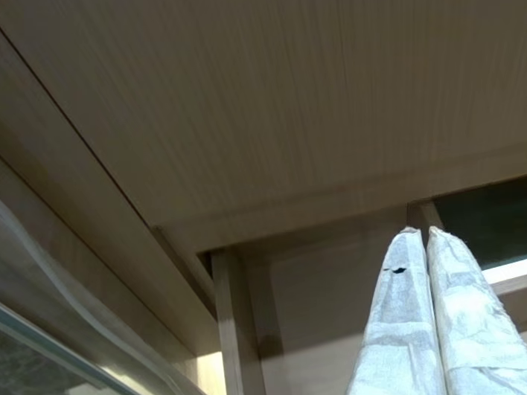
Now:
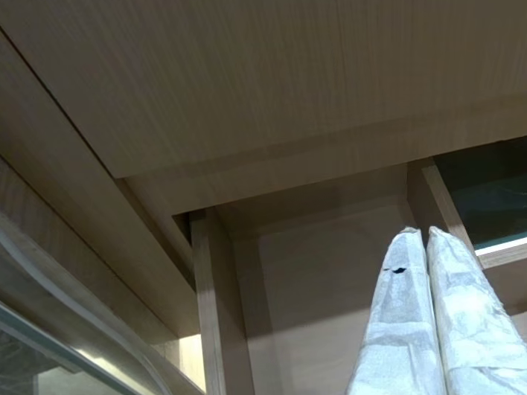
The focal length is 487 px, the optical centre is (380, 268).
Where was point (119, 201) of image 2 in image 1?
[152, 244]
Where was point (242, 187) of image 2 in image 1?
[259, 228]
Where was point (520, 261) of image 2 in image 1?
[508, 292]
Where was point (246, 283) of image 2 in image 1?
[258, 307]
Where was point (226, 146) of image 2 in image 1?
[247, 197]
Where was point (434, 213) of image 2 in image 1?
hidden
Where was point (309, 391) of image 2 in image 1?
out of view
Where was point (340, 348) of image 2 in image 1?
[345, 368]
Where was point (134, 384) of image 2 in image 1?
out of view
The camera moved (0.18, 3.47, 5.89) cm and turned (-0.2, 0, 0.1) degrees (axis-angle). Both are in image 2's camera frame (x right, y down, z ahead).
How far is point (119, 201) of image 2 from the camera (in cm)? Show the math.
Match in image 1: (152, 244)
Lens distortion: small
Corrected for the turn = (152, 244) rotated by (0.2, 0, -0.1) degrees = (152, 243)
Shift in y = 243 - 201 = 42 px
Pixels from centre = 243 - 268 = -25 px
Depth = (focal length * move down - pixels from centre * move ahead) / shift = (487 * 3.47 - (-25) * 5.89) / 42 = (1689.89 - (-147.25)) / 42 = 1837.14 / 42 = 43.7 cm
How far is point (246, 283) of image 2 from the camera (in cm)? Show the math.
Match in image 1: (258, 307)
Lens distortion: small
Corrected for the turn = (258, 307) rotated by (0.2, 0, -0.1) degrees = (258, 306)
Shift in y = 306 - 283 = 23 px
Pixels from centre = 306 - 268 = 38 px
Depth = (focal length * move down - pixels from centre * move ahead) / shift = (487 * 3.47 - 38 * 5.89) / 23 = (1689.89 - 223.82) / 23 = 1466.07 / 23 = 63.7 cm
